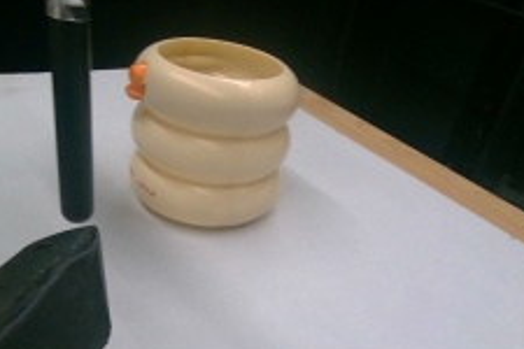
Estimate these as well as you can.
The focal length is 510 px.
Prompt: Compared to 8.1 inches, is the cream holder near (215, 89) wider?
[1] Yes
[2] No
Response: 2

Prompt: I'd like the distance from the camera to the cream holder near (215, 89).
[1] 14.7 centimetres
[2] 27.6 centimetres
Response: 2

